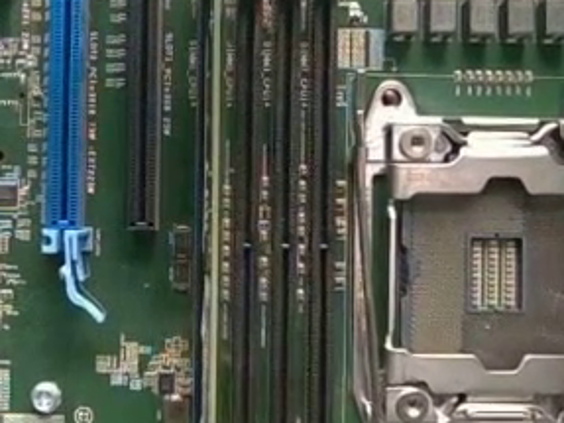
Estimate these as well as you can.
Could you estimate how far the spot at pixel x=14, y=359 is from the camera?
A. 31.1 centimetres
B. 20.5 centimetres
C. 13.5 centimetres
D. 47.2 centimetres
B
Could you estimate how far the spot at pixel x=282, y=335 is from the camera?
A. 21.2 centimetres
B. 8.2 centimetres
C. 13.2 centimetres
A
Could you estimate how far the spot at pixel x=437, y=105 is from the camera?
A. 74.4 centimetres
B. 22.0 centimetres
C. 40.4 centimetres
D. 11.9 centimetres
B
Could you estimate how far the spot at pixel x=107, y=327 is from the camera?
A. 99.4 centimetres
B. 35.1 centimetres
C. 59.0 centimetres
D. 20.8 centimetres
D
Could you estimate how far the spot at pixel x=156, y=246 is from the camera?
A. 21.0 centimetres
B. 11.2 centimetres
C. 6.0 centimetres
A
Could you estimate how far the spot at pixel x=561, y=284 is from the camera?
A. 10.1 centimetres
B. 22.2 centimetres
B
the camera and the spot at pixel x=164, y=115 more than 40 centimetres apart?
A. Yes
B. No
B
